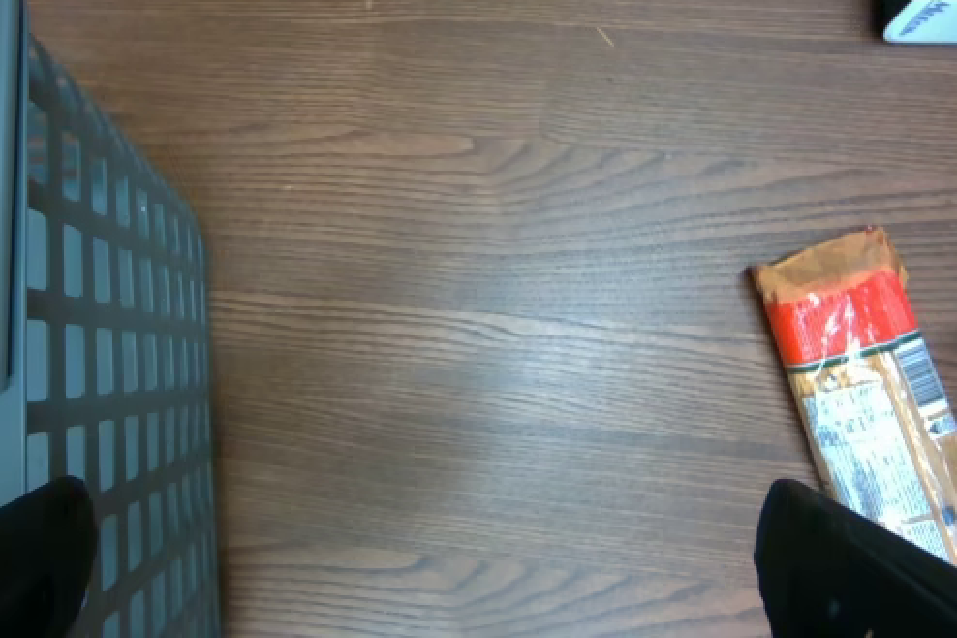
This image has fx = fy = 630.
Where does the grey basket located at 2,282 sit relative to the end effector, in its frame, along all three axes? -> Left 4.3 inches, up 0.1 inches and forward 3.1 inches.
